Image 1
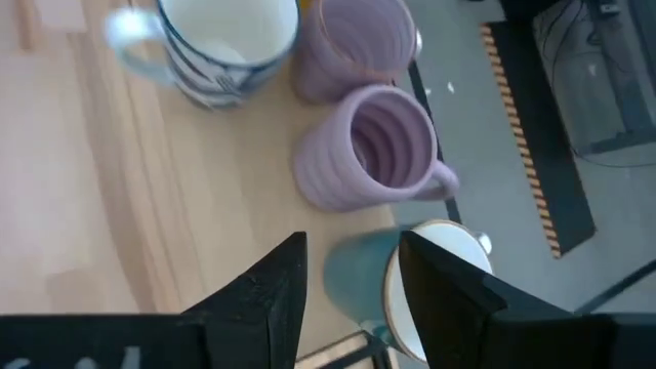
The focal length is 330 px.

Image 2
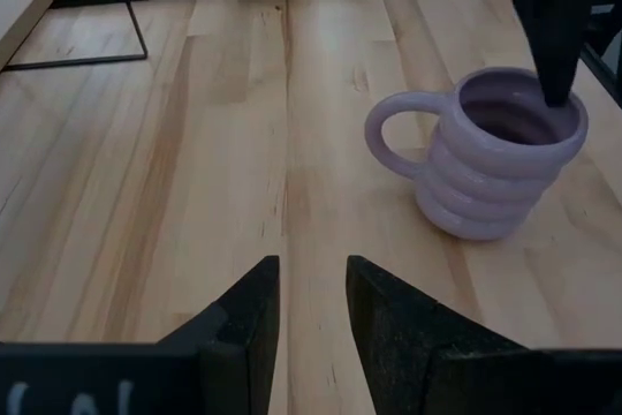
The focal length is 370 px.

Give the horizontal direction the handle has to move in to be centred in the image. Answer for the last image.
left
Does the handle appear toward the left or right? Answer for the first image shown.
right
